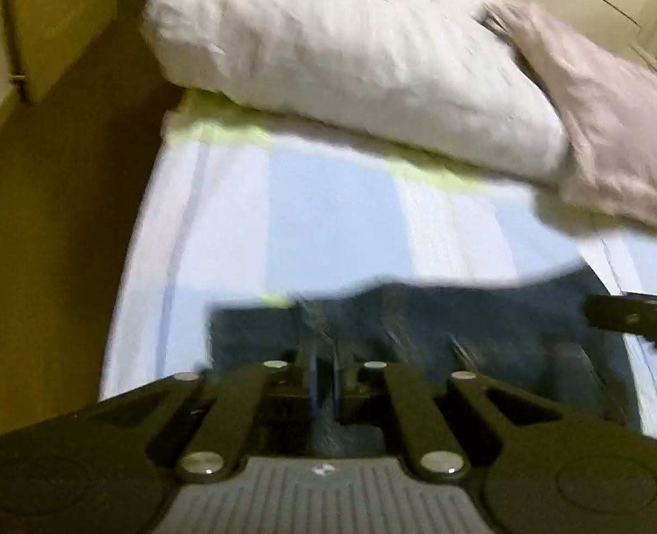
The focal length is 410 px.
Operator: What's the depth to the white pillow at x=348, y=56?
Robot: 36.0 cm.
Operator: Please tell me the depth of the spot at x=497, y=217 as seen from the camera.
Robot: 45.7 cm.
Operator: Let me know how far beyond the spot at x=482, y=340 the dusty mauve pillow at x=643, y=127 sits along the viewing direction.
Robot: 23.7 cm.
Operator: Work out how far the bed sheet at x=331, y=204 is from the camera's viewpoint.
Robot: 38.5 cm.
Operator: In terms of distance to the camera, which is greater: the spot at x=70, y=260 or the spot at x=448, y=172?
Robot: The spot at x=70, y=260.
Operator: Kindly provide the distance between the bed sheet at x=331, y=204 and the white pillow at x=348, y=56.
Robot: 14.6 cm.
